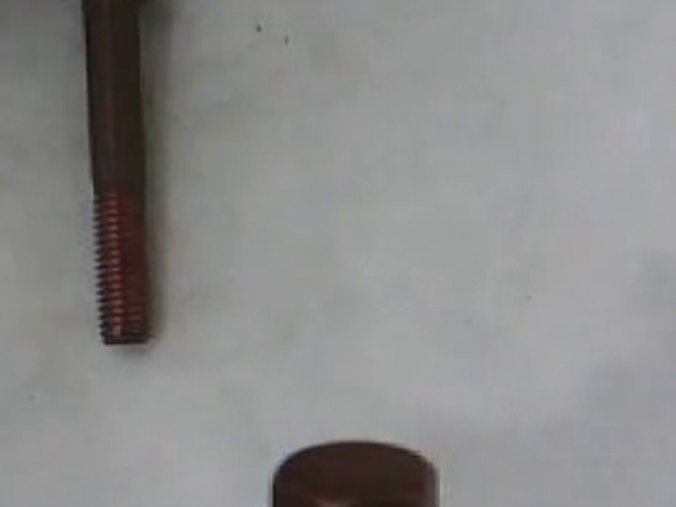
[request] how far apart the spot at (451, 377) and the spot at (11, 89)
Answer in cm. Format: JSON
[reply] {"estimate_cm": 9.7}
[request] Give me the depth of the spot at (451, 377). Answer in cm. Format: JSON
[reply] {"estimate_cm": 21.4}
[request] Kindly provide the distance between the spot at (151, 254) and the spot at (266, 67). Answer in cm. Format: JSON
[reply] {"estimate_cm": 4.0}
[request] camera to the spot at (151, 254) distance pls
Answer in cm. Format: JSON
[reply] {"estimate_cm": 22.1}
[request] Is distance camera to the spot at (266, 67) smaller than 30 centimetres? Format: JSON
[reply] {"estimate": true}
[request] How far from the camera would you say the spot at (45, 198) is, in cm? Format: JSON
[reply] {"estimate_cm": 22.4}
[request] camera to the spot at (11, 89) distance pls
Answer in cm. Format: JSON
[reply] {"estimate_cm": 22.7}
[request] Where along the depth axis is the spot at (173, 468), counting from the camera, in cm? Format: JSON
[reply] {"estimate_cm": 21.7}
